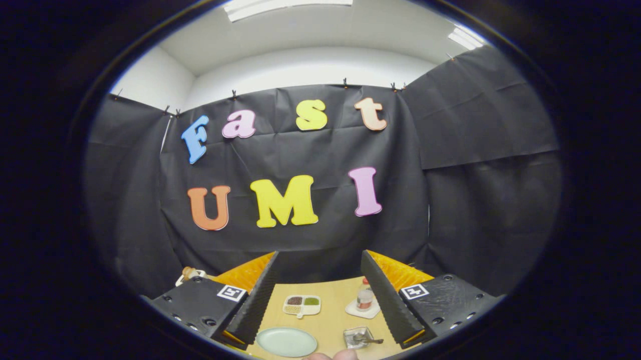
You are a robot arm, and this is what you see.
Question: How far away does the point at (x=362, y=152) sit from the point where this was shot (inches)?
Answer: 35.5 in

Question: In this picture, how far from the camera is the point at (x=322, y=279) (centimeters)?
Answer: 78.4 cm

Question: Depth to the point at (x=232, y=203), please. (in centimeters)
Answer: 76.4 cm

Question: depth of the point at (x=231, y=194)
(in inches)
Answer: 30.3 in

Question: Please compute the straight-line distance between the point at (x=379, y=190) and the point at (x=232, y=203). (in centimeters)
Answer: 82.3 cm

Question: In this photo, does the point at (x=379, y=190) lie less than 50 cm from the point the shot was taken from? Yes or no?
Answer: no

